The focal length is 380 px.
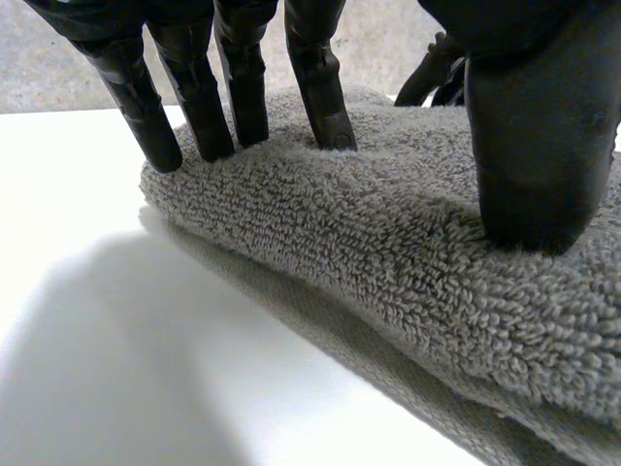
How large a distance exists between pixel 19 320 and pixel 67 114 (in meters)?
0.425

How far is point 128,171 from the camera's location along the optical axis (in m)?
0.370

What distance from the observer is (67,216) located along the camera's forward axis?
288mm

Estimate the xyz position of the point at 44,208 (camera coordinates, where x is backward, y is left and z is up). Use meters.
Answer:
(-0.293, 0.208, 0.022)

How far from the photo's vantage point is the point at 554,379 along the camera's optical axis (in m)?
0.094

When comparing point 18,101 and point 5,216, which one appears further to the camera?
point 18,101

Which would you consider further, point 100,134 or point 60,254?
point 100,134

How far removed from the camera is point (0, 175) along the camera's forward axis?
329 millimetres

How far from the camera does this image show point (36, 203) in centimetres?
29.7

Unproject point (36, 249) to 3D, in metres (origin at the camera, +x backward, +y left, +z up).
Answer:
(-0.250, 0.182, -0.009)

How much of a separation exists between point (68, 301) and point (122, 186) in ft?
0.494

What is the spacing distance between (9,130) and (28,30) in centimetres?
15.0

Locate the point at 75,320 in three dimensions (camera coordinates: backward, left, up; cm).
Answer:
(-20.7, 12.9, -4.6)

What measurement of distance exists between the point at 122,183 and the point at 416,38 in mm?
770

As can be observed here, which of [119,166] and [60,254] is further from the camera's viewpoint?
[119,166]

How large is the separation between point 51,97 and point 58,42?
73 mm

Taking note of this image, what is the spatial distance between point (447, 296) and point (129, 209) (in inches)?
10.85

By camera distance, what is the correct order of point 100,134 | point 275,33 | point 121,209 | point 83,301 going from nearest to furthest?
point 83,301
point 121,209
point 100,134
point 275,33

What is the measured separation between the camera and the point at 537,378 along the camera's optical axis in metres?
0.095

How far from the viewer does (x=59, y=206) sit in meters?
0.298

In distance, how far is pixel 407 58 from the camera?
865 mm

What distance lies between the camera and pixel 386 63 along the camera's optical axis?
2.750 feet

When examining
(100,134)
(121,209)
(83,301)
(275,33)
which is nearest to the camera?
(83,301)
